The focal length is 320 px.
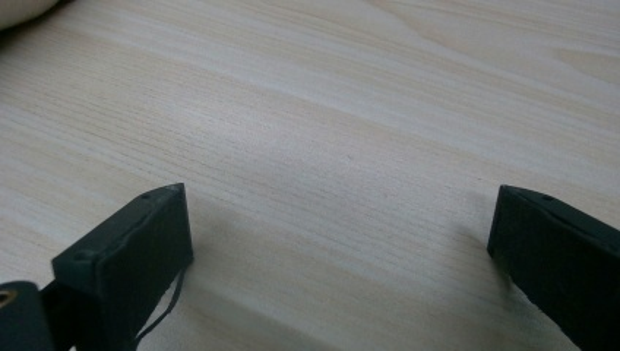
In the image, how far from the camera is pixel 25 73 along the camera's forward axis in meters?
0.133

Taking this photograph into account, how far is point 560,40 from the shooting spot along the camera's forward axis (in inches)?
5.54

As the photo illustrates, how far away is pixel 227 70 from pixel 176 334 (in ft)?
0.325

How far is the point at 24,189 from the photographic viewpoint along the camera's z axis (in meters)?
0.109

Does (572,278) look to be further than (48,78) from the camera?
No

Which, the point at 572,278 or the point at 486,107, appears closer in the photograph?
the point at 572,278

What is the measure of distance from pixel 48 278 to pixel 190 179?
0.050 meters

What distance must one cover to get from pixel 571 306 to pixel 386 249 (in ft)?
0.148

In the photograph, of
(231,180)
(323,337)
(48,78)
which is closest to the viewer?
(323,337)

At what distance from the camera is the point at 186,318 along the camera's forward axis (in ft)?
0.294

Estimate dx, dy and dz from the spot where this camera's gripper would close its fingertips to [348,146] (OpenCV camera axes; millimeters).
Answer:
(5, -17, 3)

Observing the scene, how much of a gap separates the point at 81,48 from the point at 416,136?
0.149 meters

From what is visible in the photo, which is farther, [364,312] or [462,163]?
[462,163]

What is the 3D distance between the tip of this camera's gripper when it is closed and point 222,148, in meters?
0.043

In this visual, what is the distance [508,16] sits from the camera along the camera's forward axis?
0.148 meters

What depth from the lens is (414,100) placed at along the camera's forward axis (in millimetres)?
125

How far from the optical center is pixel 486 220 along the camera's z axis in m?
0.102

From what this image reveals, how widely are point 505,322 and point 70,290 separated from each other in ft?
0.340

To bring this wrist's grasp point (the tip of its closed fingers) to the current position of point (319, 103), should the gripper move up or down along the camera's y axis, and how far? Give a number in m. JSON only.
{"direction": "up", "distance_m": 0.035}

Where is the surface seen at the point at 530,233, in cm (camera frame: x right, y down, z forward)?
(5.1, 1.3, 7.3)

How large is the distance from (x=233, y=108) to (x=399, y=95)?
2.60 inches

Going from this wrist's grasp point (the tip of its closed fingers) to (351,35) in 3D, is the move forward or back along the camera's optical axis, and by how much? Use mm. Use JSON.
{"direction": "forward", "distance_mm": 30}

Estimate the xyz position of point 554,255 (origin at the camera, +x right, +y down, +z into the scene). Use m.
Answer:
(0.052, 0.017, 0.067)

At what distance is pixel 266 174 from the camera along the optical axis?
110mm

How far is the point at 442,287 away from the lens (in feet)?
0.304

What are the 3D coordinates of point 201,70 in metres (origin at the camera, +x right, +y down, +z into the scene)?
(-0.046, -0.044, 0.133)

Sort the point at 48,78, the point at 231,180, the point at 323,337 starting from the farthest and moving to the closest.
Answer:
the point at 48,78 → the point at 231,180 → the point at 323,337
